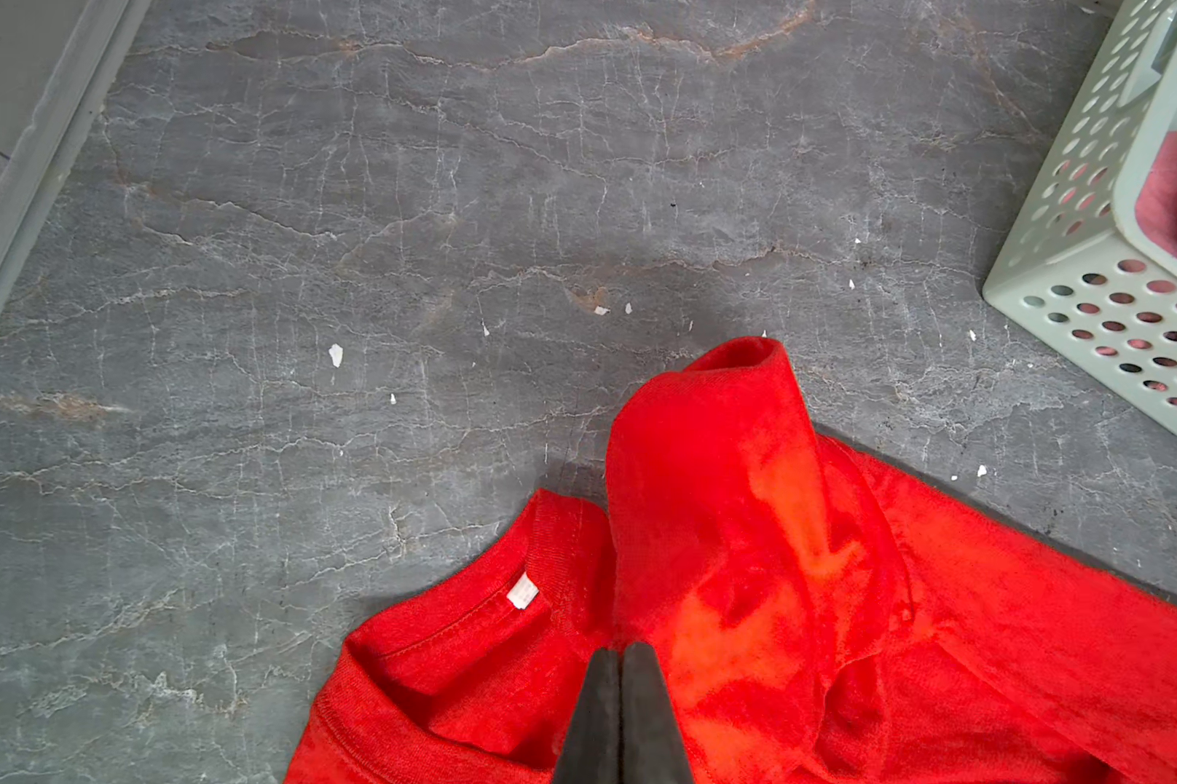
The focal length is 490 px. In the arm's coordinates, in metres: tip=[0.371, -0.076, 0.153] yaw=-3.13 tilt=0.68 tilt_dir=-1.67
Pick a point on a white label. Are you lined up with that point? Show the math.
White label: at (524, 592)
Where the gripper would land if it went straight down: (594, 590)
Error right in the image ≈ -0.031 m
Error up in the image ≈ -0.002 m
Image right, in the arm's axes = (cos(yaw), sin(yaw)) = (cos(-3.13), sin(-3.13)) = (-1.000, -0.012)
Image up, in the arm's axes = (-sin(yaw), cos(yaw)) = (0.012, -1.000)
Move = error right · image right + error up · image up = -0.031 · (-1.000, -0.012) + (-0.002) · (0.012, -1.000) = (0.031, 0.002) m
Goal = tip + move = (0.371, -0.076) + (0.031, 0.002) = (0.402, -0.074) m
Distance to move = √(0.031² + 0.002²) = 0.031 m
Lined up (within 0.02 m)? 0.031 ≥ 0.02, so no
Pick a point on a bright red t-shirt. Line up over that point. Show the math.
Bright red t-shirt: at (937, 694)
Where the gripper would land if it went straight down: (594, 590)
Error right in the image ≈ 0.166 m
Error up in the image ≈ -0.051 m
Image right, in the arm's axes = (cos(yaw), sin(yaw)) = (cos(-3.13), sin(-3.13)) = (-1.000, -0.012)
Image up, in the arm's axes = (-sin(yaw), cos(yaw)) = (0.012, -1.000)
Move = error right · image right + error up · image up = 0.166 · (-1.000, -0.012) + (-0.051) · (0.012, -1.000) = (-0.167, 0.049) m
Goal = tip + move = (0.371, -0.076) + (-0.167, 0.049) = (0.204, -0.027) m
Distance to move = √((-0.167)² + 0.049²) = 0.174 m
Lined up before moving (within 0.02 m)? 0.174 ≥ 0.02, so no
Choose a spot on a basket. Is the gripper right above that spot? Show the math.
Basket: at (1102, 294)
Where the gripper would land if it went straight down: (594, 590)
Error right in the image ≈ 0.228 m
Error up in the image ≈ 0.120 m
Image right, in the arm's axes = (cos(yaw), sin(yaw)) = (cos(-3.13), sin(-3.13)) = (-1.000, -0.012)
Image up, in the arm's axes = (-sin(yaw), cos(yaw)) = (0.012, -1.000)
Move = error right · image right + error up · image up = 0.228 · (-1.000, -0.012) + 0.120 · (0.012, -1.000) = (-0.227, -0.123) m
Goal = tip + move = (0.371, -0.076) + (-0.227, -0.123) = (0.144, -0.199) m
Distance to move = √((-0.227)² + (-0.123)²) = 0.258 m
Lined up (within 0.02 m)? 0.258 ≥ 0.02, so no
